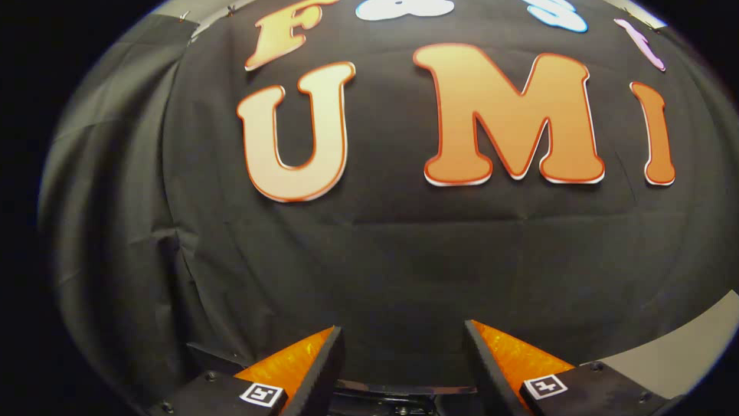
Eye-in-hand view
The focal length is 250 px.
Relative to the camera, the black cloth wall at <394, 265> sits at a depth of 50.5 cm.
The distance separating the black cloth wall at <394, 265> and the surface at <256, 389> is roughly 45.8 cm.
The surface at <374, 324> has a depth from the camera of 55.8 cm.
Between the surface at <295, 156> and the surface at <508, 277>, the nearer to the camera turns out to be the surface at <508, 277>.
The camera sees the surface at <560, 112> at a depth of 33.8 cm.
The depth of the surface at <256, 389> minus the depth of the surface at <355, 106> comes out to -40.0 cm.
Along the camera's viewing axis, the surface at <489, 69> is 36.4 cm out.
